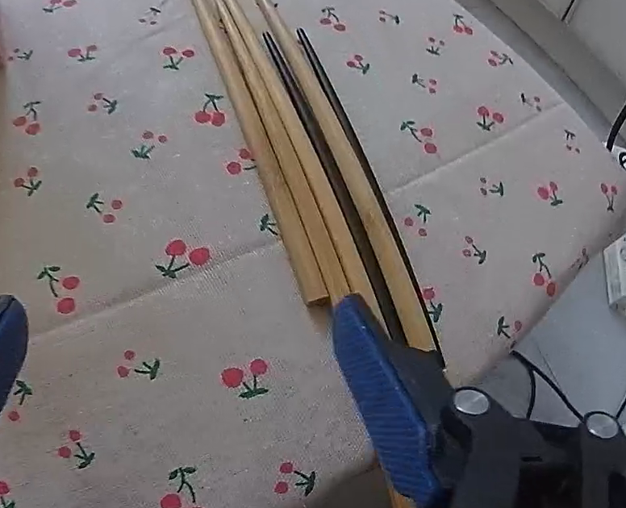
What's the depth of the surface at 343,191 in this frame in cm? 18.2 cm.
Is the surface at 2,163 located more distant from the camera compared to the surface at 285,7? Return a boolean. False
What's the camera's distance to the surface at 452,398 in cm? 8.6 cm.
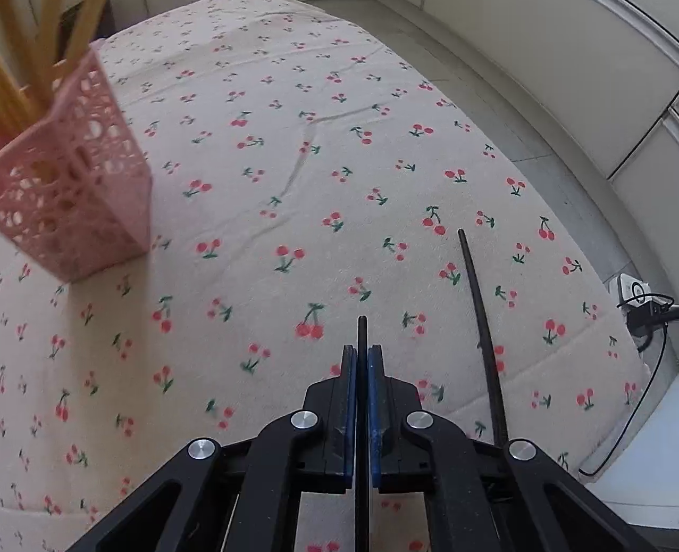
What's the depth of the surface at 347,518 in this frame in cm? 11.0 cm.
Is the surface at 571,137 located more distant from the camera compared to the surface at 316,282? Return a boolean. True
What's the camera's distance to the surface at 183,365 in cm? 13.6 cm.
